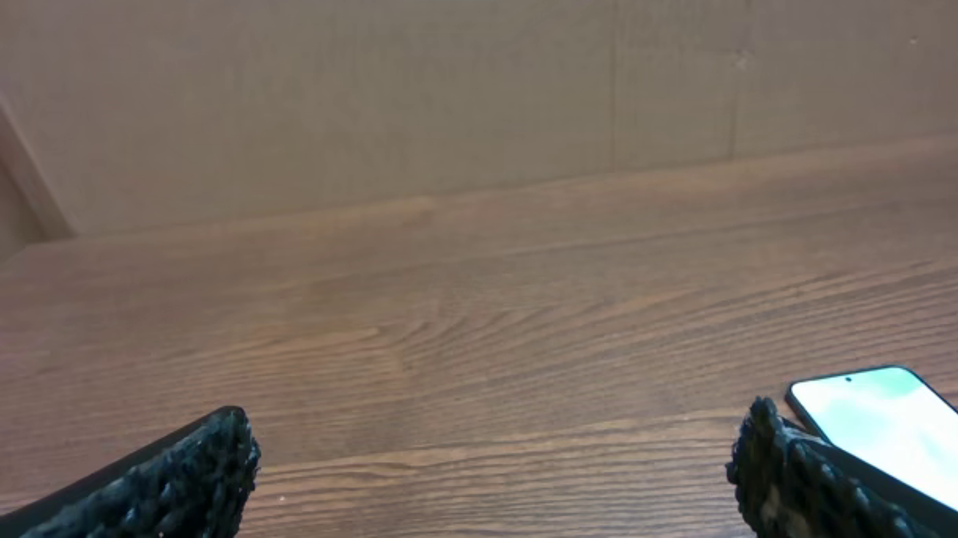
Give the lateral move that would center the gripper on the phone. Report lengths in centimeters. Roughly is fine. 20 cm to the right.
